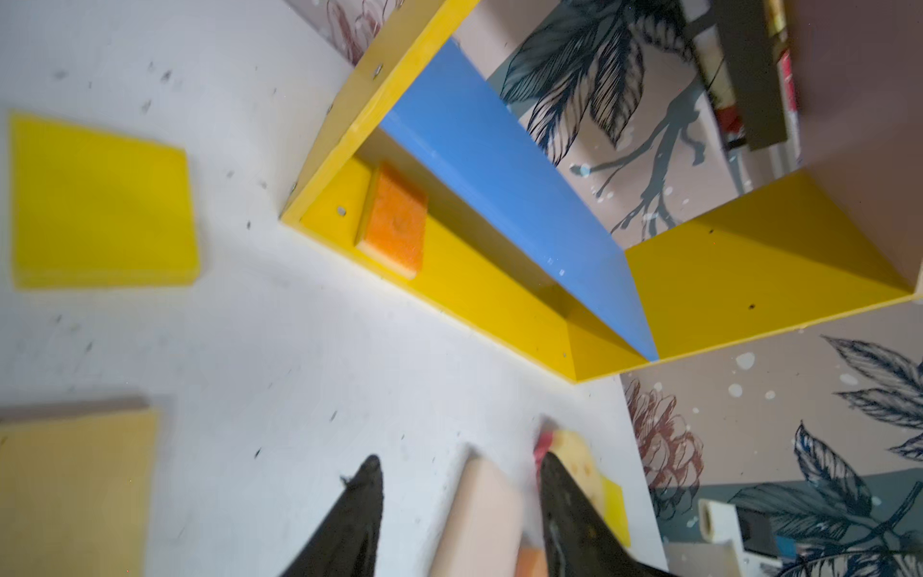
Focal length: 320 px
The real-world width of the orange sponge at x=389, y=239 is close to three inches.
